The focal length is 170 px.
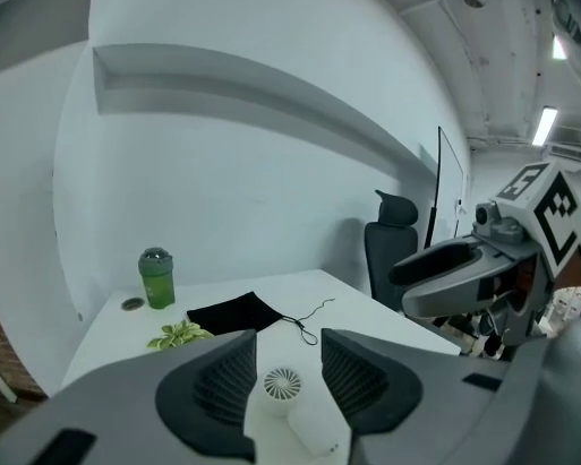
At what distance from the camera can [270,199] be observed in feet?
2.18

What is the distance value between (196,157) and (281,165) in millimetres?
315

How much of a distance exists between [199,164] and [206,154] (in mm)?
41

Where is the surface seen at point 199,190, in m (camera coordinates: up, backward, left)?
(0.143, -0.525, 0.299)

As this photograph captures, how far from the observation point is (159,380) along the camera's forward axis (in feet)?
0.13

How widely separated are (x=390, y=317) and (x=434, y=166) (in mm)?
1527

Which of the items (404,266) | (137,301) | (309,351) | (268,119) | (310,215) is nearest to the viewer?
(404,266)

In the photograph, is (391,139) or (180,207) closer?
(180,207)

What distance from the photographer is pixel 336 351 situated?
0.236ft

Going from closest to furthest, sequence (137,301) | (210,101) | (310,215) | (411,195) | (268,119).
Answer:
(137,301) → (210,101) → (268,119) → (310,215) → (411,195)

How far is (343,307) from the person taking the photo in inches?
18.27

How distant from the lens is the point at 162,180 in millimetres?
457

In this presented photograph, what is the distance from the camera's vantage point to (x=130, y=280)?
1.418 ft

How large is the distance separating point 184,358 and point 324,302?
1.573 ft

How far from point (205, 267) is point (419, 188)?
1.85 m

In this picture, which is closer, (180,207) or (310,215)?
(180,207)

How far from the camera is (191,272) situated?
0.55 m

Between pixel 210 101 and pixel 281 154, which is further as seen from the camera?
pixel 281 154

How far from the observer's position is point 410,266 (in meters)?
0.17

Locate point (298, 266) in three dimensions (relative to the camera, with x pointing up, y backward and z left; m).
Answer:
(-0.160, -0.791, -0.037)

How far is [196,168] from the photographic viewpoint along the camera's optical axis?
506 millimetres

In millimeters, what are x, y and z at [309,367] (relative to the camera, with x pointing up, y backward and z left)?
(-244, -256, -36)

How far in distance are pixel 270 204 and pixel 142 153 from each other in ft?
1.56
